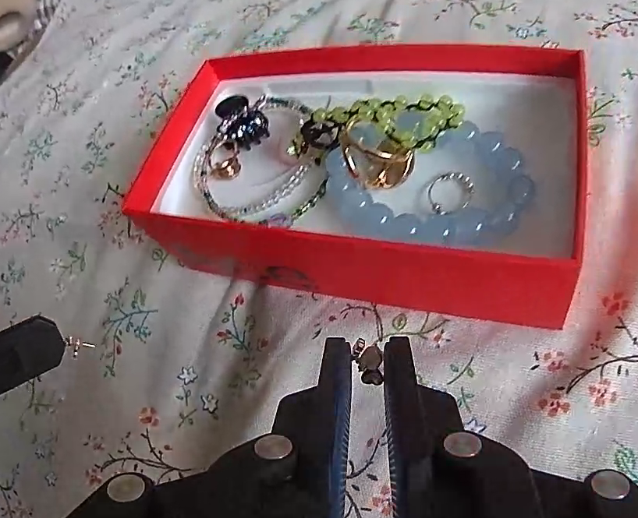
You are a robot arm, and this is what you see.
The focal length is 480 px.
The spot at 536,56 — depth, in cm?
The spot at 536,56 sits about 15.9 centimetres away.
Which lies at a shorter distance from the camera: the spot at 331,391 or the spot at 437,362?
The nearer one is the spot at 331,391.
The spot at 233,293 and the spot at 65,64: which of them is farther from the lens?
The spot at 65,64 is the more distant one.
How far away does the spot at 40,210 sit from the point where this was shot, in cm?
About 31.4 centimetres.
Estimate how far from the lens the spot at 278,46 is. (in cm)
The spot at 278,46 sits about 29.6 centimetres away.
